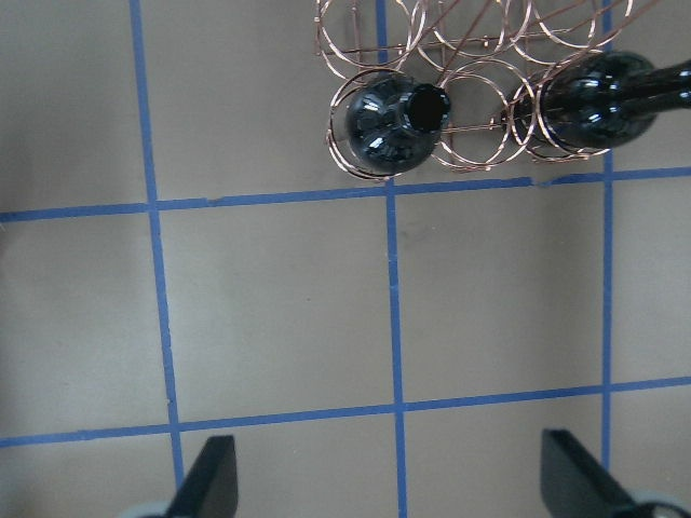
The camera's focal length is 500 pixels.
1. For this image, determine the depth of the spot at (517,373). Answer in mm. No need to be exact.
It's 556 millimeters away.
2. Could you estimate how far the spot at (43,273) is from the camera, in mm? No need to be exact.
509 millimeters or so.
3. The spot at (39,31) — depth, in mm? No need to be exact.
481 millimeters from the camera.
4. What's the depth of the spot at (601,162) in this frame, in mm? No need to be exact.
532 millimeters or so.
5. What's the range from the camera to the spot at (52,435), in mm? No need to be exact.
Somewhere near 530 millimeters.
6. 800 millimeters: is the spot at (10,439) farther than that from the camera?
No.
7. Range to the spot at (507,58), in mm? No need to be exact.
Estimated at 512 millimeters.
